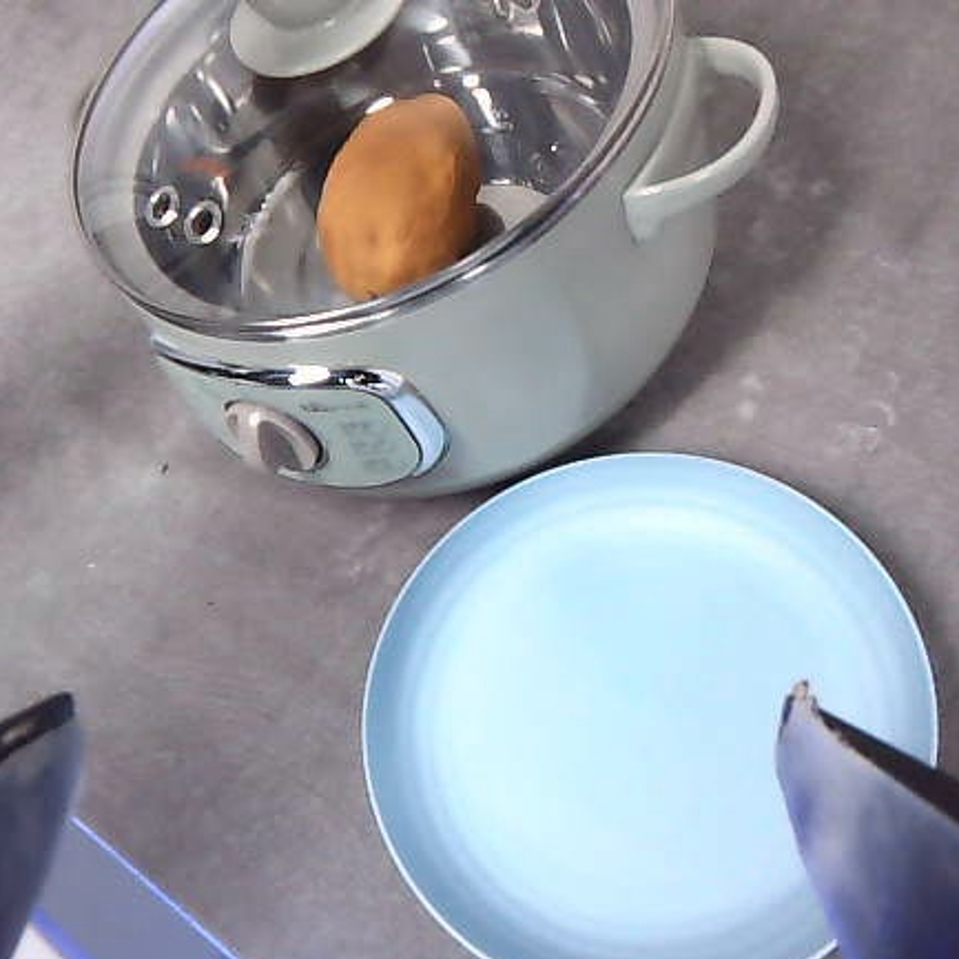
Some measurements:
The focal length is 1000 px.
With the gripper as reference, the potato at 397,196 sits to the left.
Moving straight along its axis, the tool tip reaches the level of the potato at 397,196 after 11.7 inches.
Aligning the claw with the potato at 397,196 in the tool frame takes 0.5 inches left and 2.1 inches up.
